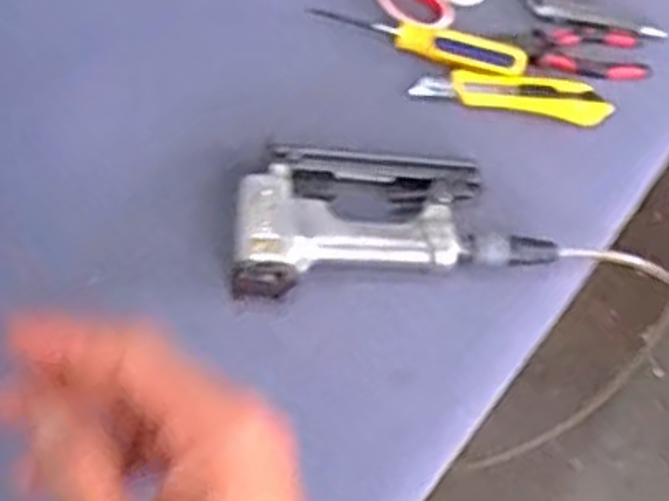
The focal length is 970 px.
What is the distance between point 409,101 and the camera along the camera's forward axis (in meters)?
0.844

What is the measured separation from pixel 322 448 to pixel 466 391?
118mm

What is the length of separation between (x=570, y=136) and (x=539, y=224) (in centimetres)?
9.0

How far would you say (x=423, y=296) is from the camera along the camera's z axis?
2.480 ft

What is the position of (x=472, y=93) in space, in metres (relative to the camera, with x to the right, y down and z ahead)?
(0.123, -0.139, 0.853)

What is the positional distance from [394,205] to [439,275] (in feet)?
0.237

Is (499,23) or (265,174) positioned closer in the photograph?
(265,174)

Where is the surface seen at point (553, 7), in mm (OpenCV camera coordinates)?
(210, -232, 913)

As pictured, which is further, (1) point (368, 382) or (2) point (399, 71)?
(2) point (399, 71)

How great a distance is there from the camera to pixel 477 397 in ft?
2.450

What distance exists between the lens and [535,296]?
0.770m

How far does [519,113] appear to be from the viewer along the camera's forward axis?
84.6cm

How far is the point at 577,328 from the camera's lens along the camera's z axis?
1.531m

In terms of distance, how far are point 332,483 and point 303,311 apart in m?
0.131

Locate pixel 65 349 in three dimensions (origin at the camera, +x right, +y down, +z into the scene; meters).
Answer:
(-0.087, 0.032, 0.322)

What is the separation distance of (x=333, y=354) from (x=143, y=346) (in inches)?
17.57

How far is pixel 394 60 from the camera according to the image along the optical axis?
0.863 metres

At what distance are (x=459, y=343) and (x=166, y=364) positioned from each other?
465 millimetres

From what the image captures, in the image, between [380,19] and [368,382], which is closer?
[368,382]

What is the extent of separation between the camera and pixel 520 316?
2.509 feet

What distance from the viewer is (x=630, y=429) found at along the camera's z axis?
5.089 feet
